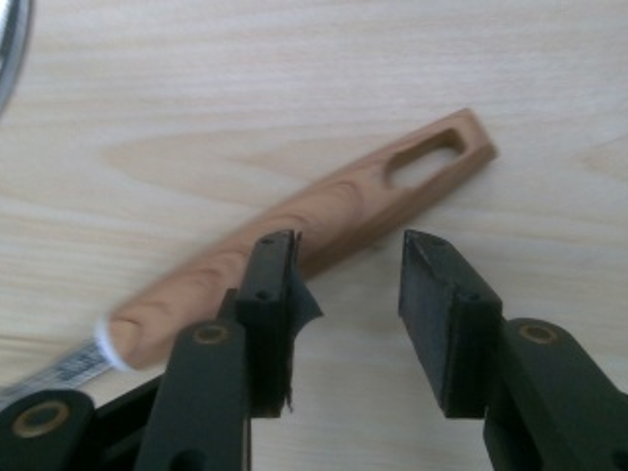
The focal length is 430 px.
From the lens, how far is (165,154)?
0.485 feet

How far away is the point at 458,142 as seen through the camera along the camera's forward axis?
0.420ft

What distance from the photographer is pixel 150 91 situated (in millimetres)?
147

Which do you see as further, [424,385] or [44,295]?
[44,295]

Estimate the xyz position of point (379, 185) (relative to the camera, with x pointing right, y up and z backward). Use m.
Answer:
(0.018, 0.014, -0.116)

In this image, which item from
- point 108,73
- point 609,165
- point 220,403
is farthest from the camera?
point 108,73

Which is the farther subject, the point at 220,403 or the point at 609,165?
the point at 609,165

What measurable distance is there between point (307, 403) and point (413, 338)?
6.6 cm

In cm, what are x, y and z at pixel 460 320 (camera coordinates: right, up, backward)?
(2.4, -1.4, -7.1)

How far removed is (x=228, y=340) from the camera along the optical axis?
67mm

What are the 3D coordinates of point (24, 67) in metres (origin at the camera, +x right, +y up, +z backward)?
(-0.108, 0.063, -0.156)

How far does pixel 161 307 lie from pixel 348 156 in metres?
0.072

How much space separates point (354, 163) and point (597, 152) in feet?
0.226

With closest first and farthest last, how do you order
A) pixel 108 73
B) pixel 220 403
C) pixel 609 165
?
pixel 220 403 < pixel 609 165 < pixel 108 73

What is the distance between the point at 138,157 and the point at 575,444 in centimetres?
14.7

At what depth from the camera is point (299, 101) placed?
0.137m

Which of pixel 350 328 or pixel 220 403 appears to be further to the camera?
pixel 350 328

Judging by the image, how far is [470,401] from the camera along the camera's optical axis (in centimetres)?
7.4

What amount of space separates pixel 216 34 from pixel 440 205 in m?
0.092

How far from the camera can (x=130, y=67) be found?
0.486 ft

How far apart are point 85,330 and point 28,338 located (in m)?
0.027

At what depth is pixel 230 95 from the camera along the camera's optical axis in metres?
0.141

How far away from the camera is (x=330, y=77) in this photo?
0.441 ft
